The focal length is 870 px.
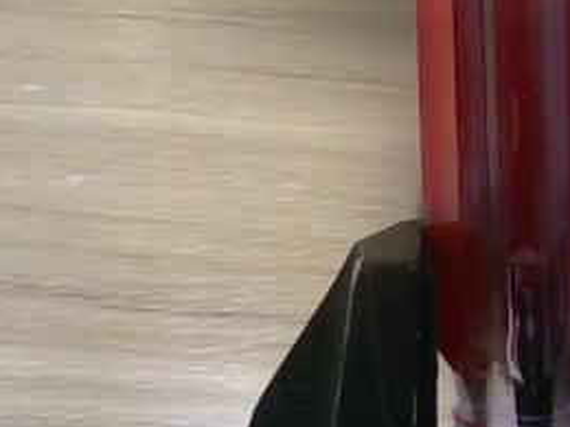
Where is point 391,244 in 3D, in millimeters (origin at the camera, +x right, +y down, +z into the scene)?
(12, 3, 95)

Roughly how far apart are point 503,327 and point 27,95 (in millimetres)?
78

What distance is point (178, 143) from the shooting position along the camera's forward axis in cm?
12.6

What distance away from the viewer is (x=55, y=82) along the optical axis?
131 millimetres

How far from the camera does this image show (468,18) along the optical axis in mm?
90

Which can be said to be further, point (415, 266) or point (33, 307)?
point (33, 307)

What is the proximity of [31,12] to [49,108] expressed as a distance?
0.014 meters

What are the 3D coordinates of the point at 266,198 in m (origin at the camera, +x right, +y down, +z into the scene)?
(-0.002, -0.002, 0.123)

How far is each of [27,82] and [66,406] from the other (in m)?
0.047

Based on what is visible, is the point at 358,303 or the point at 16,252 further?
the point at 16,252

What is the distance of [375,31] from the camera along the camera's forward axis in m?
0.117

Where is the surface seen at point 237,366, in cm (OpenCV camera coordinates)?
(-0.6, 2.2, 12.7)

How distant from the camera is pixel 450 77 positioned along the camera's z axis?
92 millimetres

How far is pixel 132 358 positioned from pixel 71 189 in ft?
0.084

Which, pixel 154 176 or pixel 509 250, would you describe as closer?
pixel 509 250

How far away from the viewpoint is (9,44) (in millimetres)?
132

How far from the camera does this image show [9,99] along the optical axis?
0.436ft

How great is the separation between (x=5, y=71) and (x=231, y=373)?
2.14 inches

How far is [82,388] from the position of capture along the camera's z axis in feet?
0.435

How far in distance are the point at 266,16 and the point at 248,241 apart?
3.2 cm

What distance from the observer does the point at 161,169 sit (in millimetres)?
127
